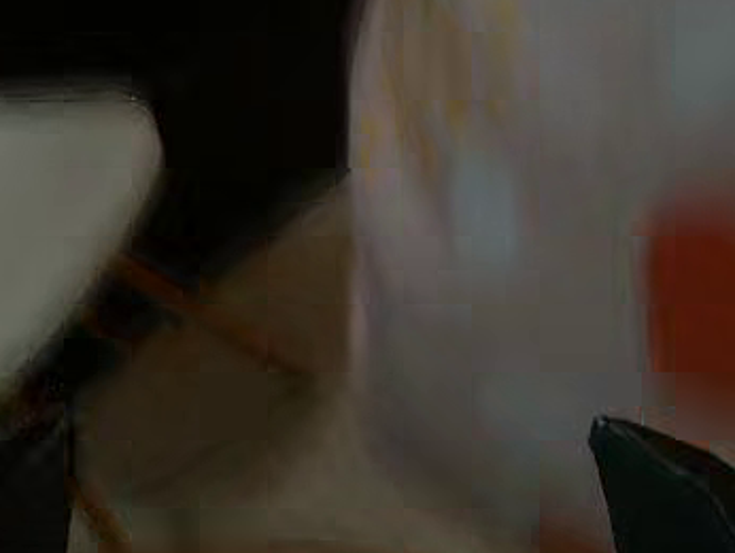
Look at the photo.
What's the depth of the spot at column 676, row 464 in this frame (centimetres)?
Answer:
9.7 centimetres
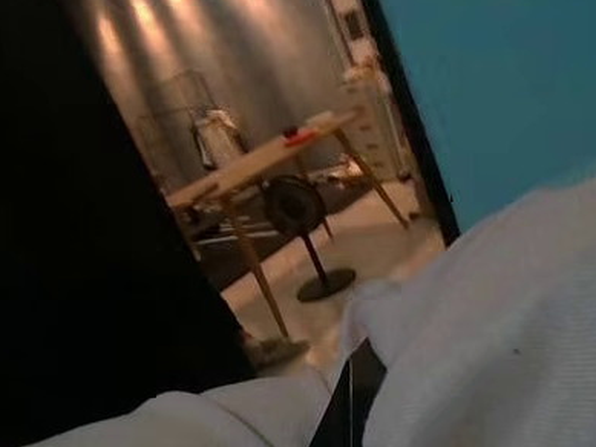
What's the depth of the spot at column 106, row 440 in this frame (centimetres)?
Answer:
10.2 centimetres
